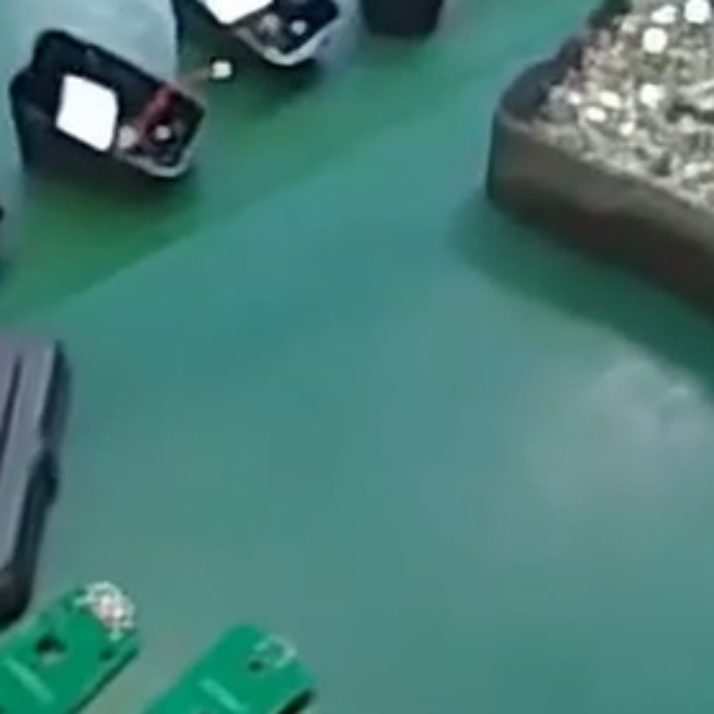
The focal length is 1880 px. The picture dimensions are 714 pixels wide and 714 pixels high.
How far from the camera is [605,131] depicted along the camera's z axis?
692 millimetres

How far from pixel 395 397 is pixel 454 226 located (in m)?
0.069

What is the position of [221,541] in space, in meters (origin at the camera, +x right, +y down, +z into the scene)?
(-0.052, 0.070, 0.719)

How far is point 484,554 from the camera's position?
28.00 inches

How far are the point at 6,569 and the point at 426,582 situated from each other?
189 millimetres

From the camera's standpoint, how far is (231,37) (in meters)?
0.737

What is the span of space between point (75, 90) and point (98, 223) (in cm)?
5.4

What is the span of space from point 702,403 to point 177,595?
0.686 feet

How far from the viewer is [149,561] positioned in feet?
2.338

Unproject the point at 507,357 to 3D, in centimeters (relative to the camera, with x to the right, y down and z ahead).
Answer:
(5.6, 0.0, 70.3)

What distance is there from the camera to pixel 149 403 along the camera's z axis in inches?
27.91

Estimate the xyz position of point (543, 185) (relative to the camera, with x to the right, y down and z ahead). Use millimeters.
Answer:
(67, -61, 673)

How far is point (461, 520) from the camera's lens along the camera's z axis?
714 mm

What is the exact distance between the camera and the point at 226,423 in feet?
2.354

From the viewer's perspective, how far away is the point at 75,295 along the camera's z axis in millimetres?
695

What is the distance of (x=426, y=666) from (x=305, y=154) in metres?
0.199

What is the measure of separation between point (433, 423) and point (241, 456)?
0.244 ft

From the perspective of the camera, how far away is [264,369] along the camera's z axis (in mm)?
719
